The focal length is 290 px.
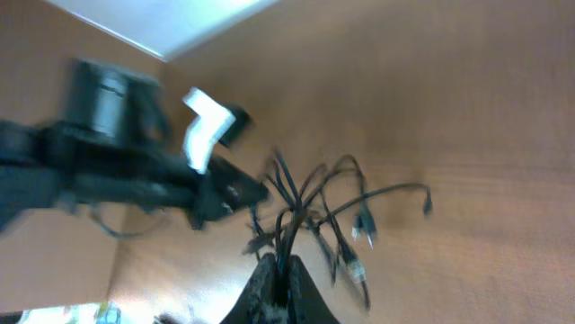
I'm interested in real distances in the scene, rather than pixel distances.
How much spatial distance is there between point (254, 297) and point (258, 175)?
492 mm

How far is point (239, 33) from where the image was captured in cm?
73.8

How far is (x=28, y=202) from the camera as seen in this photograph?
0.710 feet

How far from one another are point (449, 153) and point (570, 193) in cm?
10.9

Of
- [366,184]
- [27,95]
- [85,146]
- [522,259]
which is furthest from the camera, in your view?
[27,95]

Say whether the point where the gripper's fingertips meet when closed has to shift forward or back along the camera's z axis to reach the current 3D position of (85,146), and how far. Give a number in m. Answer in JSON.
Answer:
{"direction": "forward", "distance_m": 0.147}

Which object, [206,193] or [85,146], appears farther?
[206,193]

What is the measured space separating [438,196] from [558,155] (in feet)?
0.369

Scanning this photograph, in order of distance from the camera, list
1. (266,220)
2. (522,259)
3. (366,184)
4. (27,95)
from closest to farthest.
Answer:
(522,259) < (366,184) < (266,220) < (27,95)

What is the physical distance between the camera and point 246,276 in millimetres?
508

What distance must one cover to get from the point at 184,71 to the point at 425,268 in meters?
0.848

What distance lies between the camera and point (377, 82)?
0.429 m

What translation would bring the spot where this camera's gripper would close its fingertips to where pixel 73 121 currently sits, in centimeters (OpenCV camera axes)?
(-17.0, -6.6, 13.7)

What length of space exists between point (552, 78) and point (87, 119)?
439 millimetres

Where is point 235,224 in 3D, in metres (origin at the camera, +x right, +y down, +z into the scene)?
(-0.095, 0.122, 0.563)

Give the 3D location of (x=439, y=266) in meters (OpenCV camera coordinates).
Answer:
(0.170, 0.116, 0.317)

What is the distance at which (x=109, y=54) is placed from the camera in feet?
3.004

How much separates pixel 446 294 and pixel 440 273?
2.2cm

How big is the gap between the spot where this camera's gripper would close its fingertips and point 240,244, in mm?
467

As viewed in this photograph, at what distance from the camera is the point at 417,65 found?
0.395 meters

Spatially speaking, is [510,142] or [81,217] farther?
[81,217]

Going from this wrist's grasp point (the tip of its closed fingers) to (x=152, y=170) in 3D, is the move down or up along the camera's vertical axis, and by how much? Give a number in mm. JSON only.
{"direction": "up", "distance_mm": 26}

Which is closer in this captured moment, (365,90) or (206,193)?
(206,193)

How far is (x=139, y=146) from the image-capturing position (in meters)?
0.266

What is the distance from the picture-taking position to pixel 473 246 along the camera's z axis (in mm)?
302

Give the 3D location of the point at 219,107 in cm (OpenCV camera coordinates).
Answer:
(-7.0, -5.7, 31.3)

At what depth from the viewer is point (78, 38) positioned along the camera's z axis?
86.0 cm
